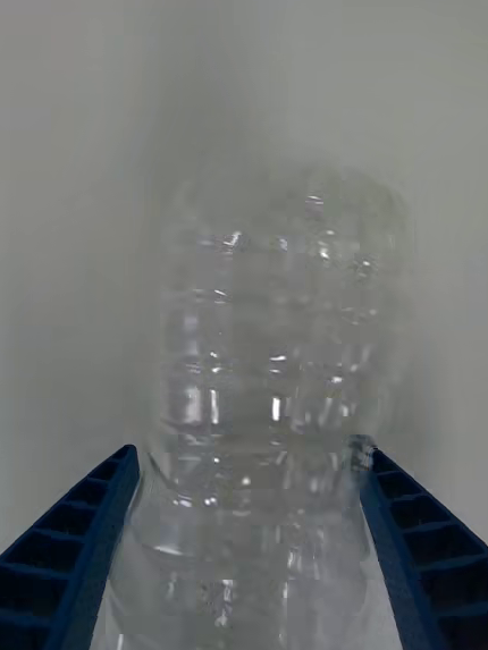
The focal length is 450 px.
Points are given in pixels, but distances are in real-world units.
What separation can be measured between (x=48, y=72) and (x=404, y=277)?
144 millimetres

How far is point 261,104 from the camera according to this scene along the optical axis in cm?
15.6

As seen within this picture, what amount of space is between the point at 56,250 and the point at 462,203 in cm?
13.9

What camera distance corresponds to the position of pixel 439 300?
0.146 metres

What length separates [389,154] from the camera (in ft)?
0.500

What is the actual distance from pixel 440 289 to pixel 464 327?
14 mm

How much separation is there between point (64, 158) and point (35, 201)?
0.018m

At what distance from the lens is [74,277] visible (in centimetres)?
15.2

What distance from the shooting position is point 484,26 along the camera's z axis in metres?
0.153

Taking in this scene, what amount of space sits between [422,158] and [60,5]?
5.50 inches

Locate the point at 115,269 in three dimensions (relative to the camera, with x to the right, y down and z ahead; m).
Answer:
(-0.044, -0.019, 0.153)

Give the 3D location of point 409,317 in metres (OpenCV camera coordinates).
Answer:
(0.055, -0.003, 0.148)

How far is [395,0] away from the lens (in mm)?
155

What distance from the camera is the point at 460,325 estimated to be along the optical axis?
144mm

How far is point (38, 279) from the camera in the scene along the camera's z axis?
0.152 metres

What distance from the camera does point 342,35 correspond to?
155mm

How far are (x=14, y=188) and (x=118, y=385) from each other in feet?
0.256

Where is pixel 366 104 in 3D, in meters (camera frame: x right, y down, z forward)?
(0.042, -0.076, 0.154)
